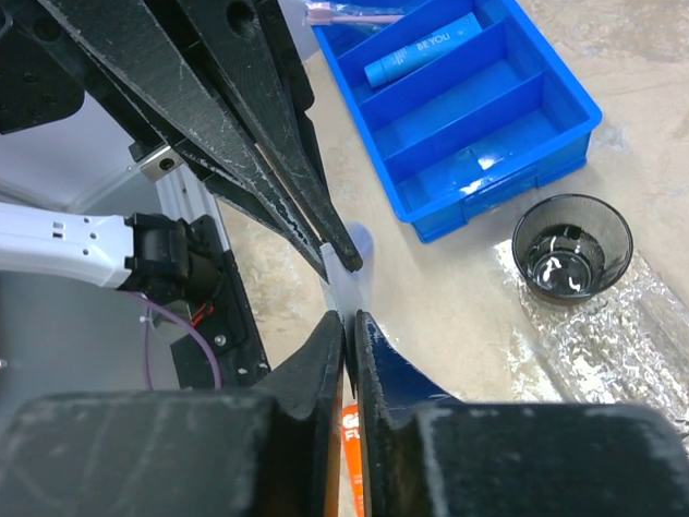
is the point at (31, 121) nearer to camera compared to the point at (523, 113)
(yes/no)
Yes.
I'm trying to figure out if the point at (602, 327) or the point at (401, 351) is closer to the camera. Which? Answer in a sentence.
Of the two, the point at (602, 327) and the point at (401, 351), the one nearest the camera is the point at (602, 327).
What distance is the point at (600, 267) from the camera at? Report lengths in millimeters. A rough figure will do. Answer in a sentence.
The z-distance from the camera to the point at (600, 267) is 351 mm.
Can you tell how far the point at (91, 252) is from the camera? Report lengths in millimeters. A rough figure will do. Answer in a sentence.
The z-distance from the camera to the point at (91, 252) is 413 mm.
